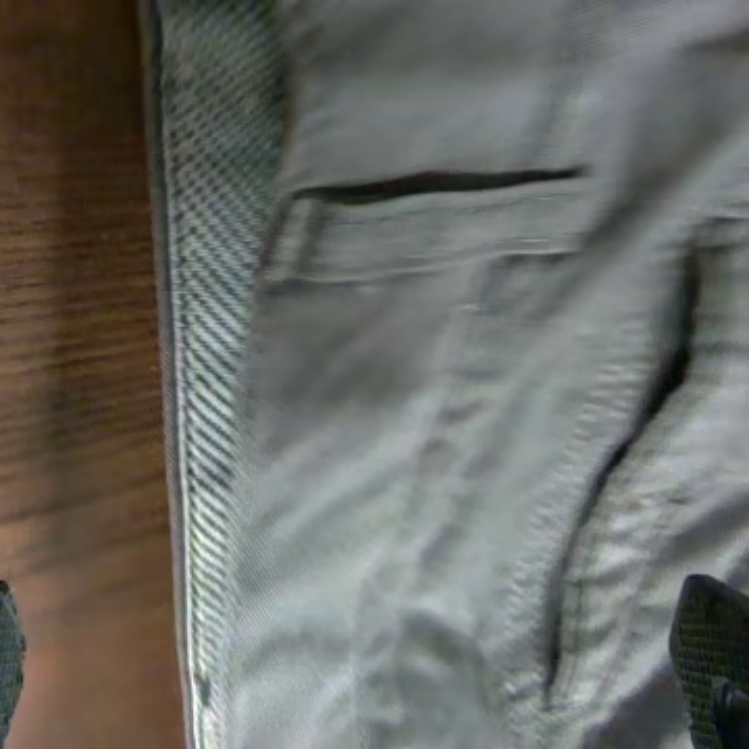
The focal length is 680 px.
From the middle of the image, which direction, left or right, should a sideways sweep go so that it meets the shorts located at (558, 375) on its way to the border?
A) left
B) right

B

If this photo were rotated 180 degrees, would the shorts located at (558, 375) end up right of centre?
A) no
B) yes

A

